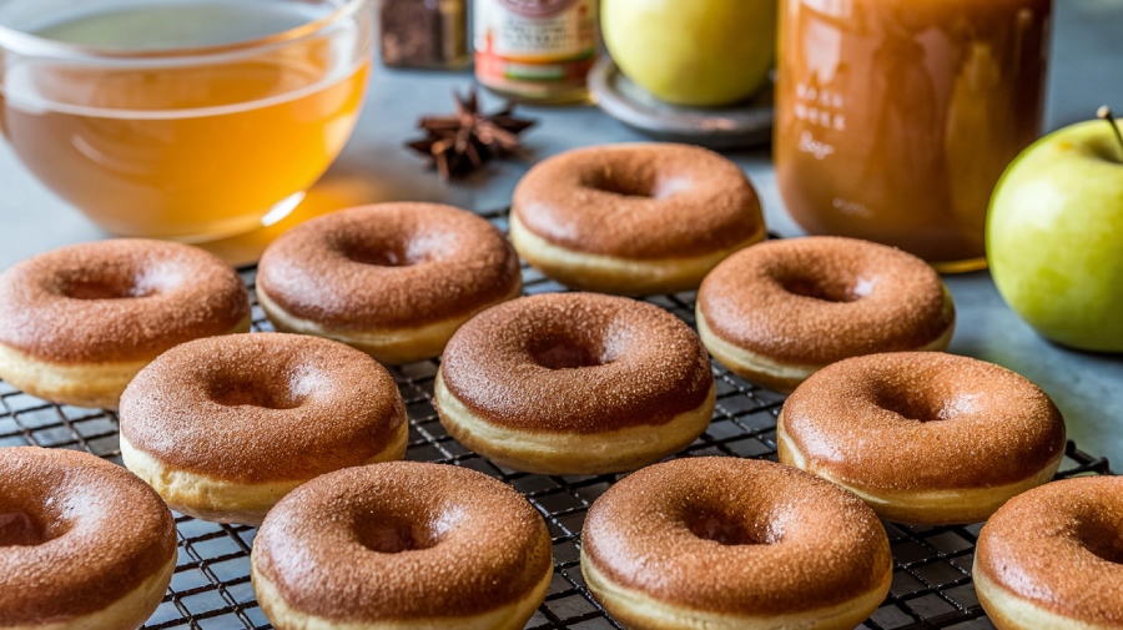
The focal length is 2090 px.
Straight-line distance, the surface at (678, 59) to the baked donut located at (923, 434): 0.266 meters.
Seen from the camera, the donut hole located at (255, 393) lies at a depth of 0.585 meters.
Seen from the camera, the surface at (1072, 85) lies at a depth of 0.839 meters.
